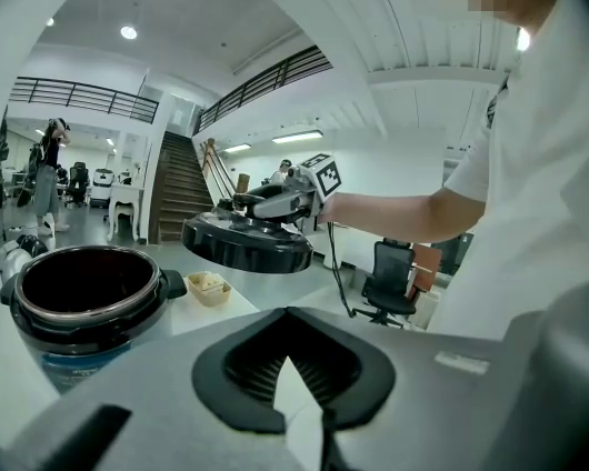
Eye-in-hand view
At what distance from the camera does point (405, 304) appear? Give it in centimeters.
152.6 centimeters or so.
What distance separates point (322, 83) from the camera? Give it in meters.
Somewhere near 1.824 meters.
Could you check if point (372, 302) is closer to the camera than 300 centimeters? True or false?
true
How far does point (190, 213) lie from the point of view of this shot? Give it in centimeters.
I'd estimate 276.7 centimeters.
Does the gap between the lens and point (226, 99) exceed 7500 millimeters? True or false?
false
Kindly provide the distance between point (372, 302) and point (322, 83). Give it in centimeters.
roughly 277.8 centimeters
